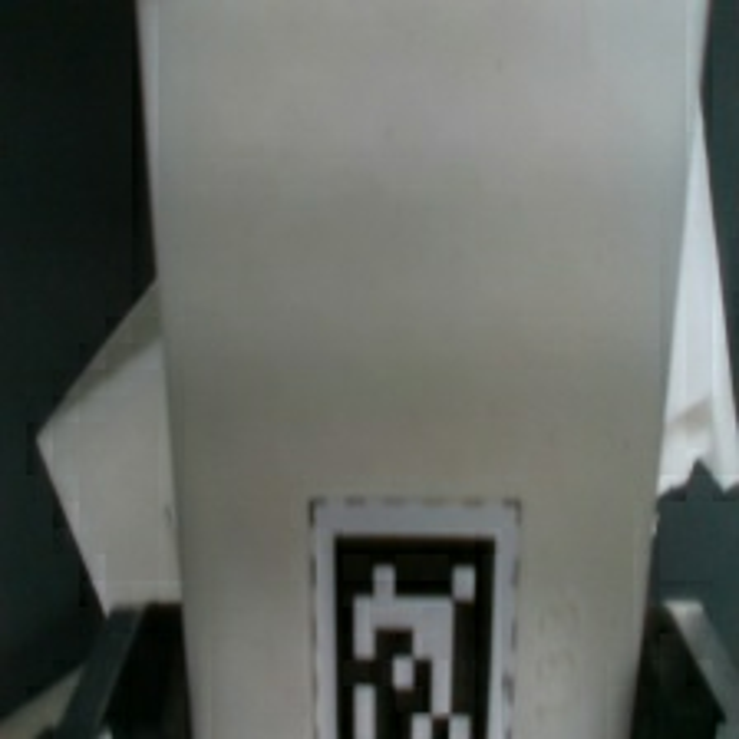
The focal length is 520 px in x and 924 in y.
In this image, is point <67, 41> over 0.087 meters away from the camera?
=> yes
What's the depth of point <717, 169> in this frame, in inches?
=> 9.0 inches
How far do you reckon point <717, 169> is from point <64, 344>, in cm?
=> 29.4 centimeters
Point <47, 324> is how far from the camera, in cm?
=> 23.5 centimeters
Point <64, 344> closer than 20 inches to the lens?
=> yes
